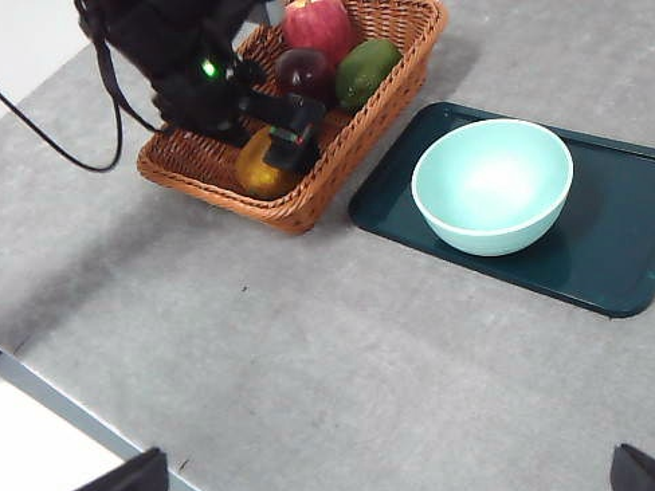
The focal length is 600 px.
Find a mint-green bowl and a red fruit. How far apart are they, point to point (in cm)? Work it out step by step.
Mint-green bowl: pixel (490, 184), depth ≈ 50.8 cm
Red fruit: pixel (314, 23), depth ≈ 59.0 cm
Difference in the image plane ≈ 23.5 cm
Depth difference = 59.0 - 50.8 = 8.2 cm
Straight-line distance = sqrt(difference in the image plane^2 + depth difference^2) = sqrt(23.5^2 + 8.2^2) = 24.9 cm
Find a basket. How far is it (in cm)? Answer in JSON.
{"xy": [180, 160], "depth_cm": 57.6}
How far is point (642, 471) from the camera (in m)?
0.109
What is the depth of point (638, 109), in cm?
53.8
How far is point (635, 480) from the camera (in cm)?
11.1
